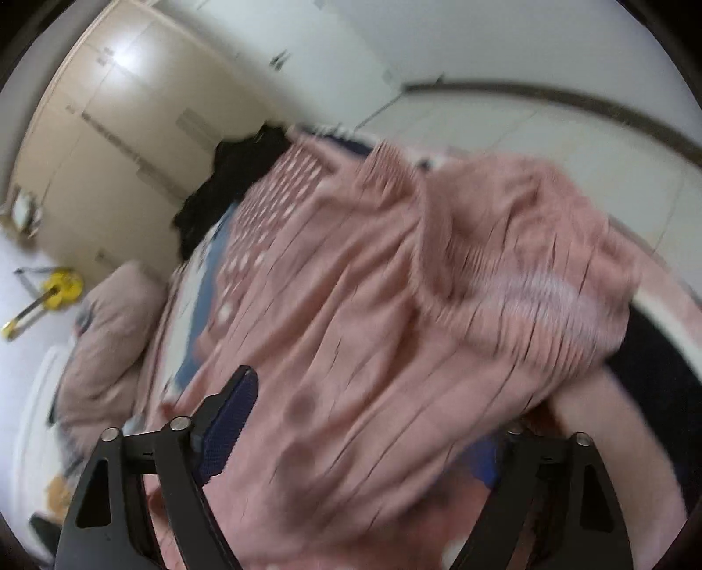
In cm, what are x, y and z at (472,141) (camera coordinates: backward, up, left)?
(-101.4, 74.2, -60.5)

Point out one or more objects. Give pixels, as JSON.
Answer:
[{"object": "pants", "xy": [417, 329]}]

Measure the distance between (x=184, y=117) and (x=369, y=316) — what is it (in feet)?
6.298

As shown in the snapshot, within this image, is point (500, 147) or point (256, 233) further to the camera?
point (500, 147)

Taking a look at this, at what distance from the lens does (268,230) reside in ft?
1.232

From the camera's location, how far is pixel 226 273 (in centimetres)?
41.7

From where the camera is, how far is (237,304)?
11.61 inches

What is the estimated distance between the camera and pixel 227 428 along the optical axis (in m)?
0.076

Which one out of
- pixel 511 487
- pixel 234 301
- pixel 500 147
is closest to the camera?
pixel 511 487

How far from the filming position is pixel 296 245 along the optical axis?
17.8cm

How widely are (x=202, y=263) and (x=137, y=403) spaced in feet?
1.526

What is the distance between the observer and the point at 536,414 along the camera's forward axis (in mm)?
81

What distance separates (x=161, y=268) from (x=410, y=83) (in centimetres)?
263.6

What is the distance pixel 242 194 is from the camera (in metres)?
0.722

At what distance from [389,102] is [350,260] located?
268.1 cm

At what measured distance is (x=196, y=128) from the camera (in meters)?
1.302

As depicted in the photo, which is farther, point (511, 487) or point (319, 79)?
point (319, 79)

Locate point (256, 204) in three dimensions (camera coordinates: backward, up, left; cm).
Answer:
(-53.5, 20.2, 18.9)
